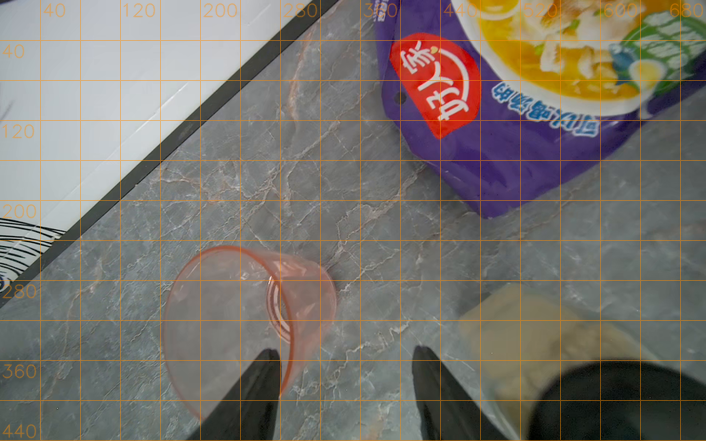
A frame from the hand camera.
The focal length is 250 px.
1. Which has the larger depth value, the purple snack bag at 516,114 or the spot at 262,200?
The spot at 262,200
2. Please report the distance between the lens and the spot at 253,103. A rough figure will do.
22 centimetres
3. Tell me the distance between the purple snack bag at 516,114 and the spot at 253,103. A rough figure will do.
20 centimetres
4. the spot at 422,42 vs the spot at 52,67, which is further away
The spot at 52,67
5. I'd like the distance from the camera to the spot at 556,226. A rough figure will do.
14 centimetres
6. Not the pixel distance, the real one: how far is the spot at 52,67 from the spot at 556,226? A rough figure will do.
36 centimetres
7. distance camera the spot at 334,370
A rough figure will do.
17 centimetres
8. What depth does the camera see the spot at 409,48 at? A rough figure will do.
16 centimetres
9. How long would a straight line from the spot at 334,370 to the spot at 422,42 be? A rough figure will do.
22 centimetres
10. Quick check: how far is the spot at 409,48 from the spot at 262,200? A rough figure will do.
15 centimetres
